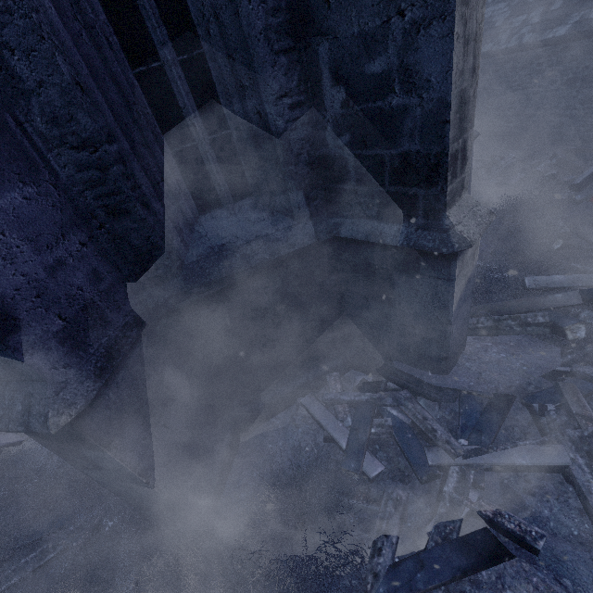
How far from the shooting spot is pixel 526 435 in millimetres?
3264

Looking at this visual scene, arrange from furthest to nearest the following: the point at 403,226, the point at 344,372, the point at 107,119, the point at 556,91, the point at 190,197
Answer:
the point at 556,91
the point at 344,372
the point at 190,197
the point at 403,226
the point at 107,119

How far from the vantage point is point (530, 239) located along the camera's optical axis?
18.2ft

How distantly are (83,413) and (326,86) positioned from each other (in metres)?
3.26

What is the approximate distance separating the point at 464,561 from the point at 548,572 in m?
0.68

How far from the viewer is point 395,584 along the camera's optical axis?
2504mm

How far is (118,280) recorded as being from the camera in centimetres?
268

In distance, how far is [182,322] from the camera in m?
3.00

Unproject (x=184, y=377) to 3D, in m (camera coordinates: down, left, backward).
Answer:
(0.91, 1.26, -3.33)

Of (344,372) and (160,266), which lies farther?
(344,372)

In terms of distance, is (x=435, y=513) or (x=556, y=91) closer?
(x=435, y=513)

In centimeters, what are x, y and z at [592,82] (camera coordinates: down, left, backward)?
(-612, -845, -846)

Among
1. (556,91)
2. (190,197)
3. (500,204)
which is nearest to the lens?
(190,197)

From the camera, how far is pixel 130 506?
138 inches

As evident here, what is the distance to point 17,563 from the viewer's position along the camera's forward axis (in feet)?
11.2

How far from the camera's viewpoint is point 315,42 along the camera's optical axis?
243cm

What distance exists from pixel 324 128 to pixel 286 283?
160 cm

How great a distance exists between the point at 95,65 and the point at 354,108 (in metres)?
2.00

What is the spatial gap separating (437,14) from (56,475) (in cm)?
643

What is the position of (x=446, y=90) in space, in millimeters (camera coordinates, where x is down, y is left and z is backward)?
(-1407, -1021, -2023)

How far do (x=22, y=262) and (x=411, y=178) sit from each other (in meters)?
2.97

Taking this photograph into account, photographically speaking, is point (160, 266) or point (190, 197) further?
point (190, 197)

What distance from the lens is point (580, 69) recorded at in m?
8.59
